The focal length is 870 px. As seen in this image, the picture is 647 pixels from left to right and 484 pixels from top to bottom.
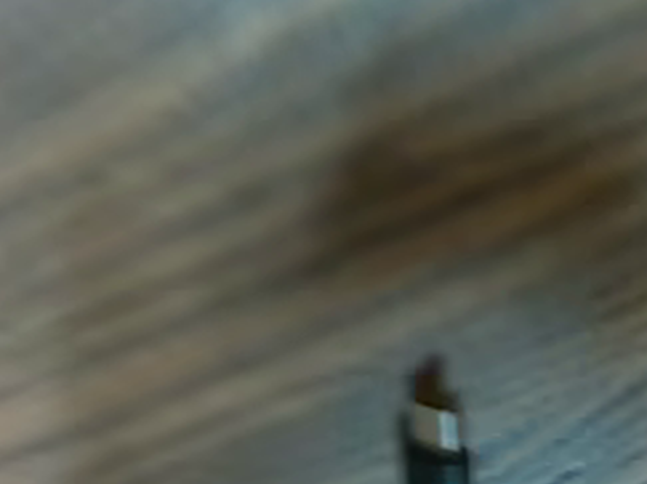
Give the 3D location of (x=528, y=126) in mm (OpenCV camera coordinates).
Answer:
(30, -17, 123)

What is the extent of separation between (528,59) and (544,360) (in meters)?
0.045

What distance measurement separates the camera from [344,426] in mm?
134

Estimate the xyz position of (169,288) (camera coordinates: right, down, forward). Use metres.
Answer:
(-0.023, 0.007, 0.132)

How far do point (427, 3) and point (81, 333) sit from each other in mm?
71

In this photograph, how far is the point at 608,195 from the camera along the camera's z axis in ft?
0.406

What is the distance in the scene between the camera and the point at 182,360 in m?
0.134

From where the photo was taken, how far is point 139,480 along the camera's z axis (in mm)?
139

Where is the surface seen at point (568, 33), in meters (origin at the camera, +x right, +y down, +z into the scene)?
(0.035, -0.030, 0.120)

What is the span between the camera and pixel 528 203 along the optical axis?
0.410ft

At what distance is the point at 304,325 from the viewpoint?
13.1 cm

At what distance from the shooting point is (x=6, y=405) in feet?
0.453

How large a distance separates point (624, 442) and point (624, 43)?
0.061 meters

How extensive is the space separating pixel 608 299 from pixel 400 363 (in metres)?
0.033

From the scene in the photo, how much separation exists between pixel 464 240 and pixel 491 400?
26 millimetres

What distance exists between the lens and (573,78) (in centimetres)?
12.1

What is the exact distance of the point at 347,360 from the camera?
0.433 feet

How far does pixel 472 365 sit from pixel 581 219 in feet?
0.091
